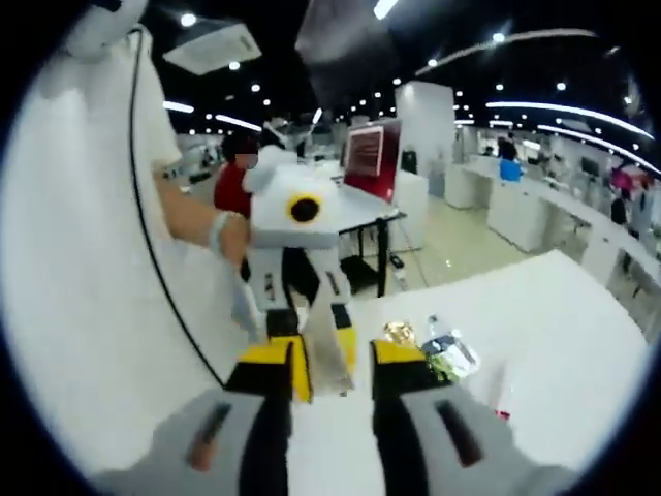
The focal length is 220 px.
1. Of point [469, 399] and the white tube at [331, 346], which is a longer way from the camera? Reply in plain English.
Looks like the white tube at [331, 346].
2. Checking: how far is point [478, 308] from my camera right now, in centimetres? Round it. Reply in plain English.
43 centimeters from the camera.
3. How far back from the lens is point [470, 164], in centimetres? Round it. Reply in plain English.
The depth is 270 centimeters.
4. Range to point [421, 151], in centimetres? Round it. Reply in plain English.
Roughly 377 centimeters from the viewpoint.
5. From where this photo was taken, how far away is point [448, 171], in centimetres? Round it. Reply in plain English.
Somewhere near 311 centimeters.
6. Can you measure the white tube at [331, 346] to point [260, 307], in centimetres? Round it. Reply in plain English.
Just about 6 centimeters.
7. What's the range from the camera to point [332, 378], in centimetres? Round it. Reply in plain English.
Roughly 12 centimeters.
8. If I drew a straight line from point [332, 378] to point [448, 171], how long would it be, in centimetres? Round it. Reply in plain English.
Estimated: 382 centimeters.
